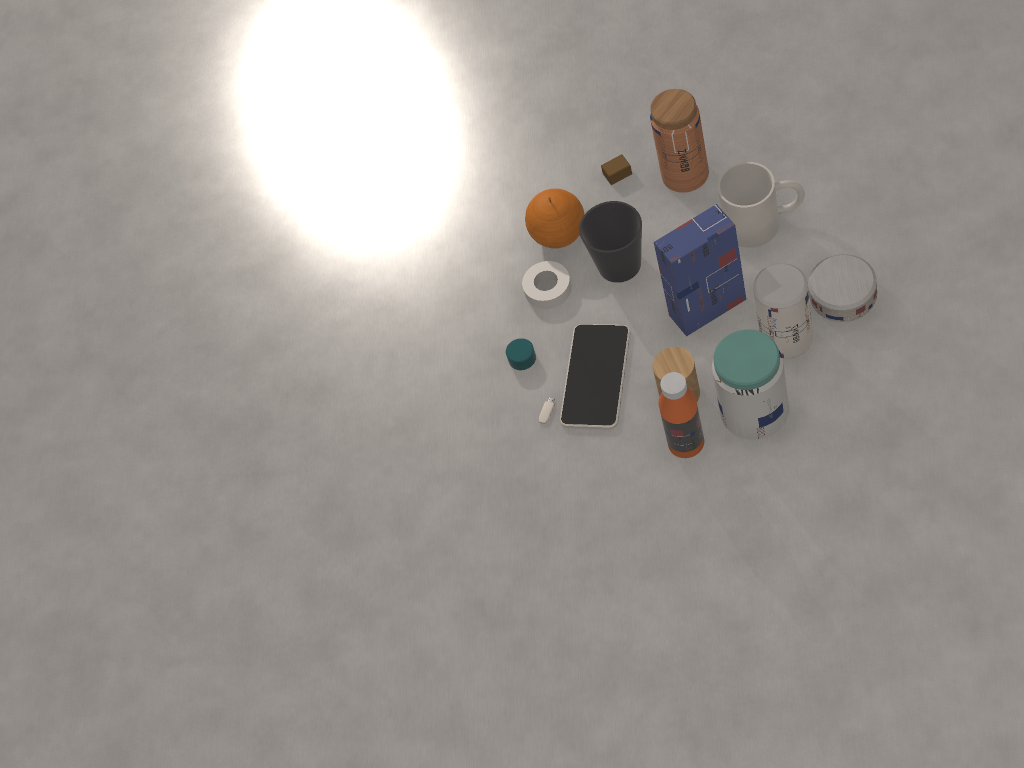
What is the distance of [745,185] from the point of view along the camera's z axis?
2.59 metres

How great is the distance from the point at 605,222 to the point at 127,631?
80.1 cm

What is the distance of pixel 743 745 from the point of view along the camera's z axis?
2230mm

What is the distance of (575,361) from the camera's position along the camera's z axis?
99.68 inches

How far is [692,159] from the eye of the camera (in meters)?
2.59

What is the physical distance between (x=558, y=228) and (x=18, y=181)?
33.00 inches

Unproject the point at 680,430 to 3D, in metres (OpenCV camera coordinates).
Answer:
(0.202, 0.056, 2.381)

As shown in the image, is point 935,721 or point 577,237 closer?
point 935,721

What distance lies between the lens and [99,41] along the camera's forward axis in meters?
3.00

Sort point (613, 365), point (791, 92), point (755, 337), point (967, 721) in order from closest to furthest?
point (967, 721)
point (755, 337)
point (613, 365)
point (791, 92)

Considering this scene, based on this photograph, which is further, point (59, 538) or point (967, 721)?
point (59, 538)

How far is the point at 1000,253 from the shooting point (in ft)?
8.23

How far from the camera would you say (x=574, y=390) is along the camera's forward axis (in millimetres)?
2509

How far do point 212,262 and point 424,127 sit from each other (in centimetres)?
35.4

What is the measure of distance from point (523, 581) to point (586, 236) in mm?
470

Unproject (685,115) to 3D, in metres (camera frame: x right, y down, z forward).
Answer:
(0.221, -0.343, 2.529)

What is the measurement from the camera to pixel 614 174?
2.66 m
